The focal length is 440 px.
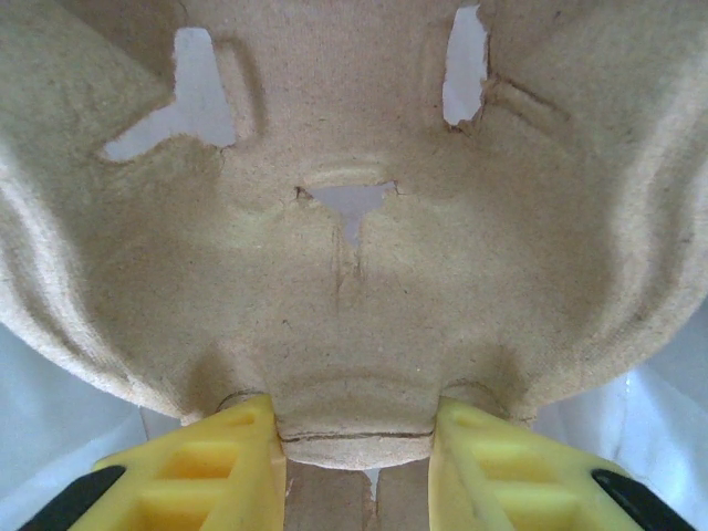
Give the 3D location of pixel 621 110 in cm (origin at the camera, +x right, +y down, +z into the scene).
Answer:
(4.3, -2.5, 6.8)

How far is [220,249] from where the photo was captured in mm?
100

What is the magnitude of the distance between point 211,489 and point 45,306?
46 mm

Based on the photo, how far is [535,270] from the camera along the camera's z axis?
0.301 ft

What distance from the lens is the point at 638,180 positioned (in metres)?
0.068

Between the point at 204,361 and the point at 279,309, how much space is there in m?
0.020

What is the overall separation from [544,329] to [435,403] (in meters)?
0.027

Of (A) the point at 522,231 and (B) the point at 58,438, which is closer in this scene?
(A) the point at 522,231

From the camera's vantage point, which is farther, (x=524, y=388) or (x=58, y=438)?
(x=58, y=438)

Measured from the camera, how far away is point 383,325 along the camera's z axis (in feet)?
0.319

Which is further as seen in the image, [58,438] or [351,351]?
[58,438]

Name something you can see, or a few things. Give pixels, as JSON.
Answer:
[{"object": "pulp cup carrier", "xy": [354, 221]}]

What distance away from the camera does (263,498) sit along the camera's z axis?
0.066 m

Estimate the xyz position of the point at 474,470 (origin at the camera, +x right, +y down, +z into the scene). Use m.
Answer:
(0.018, 0.030, 0.064)

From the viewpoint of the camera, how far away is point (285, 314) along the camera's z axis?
9.6cm

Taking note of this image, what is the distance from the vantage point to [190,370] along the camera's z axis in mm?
92

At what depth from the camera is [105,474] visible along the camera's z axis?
0.062 m

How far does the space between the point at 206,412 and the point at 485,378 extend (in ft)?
0.204
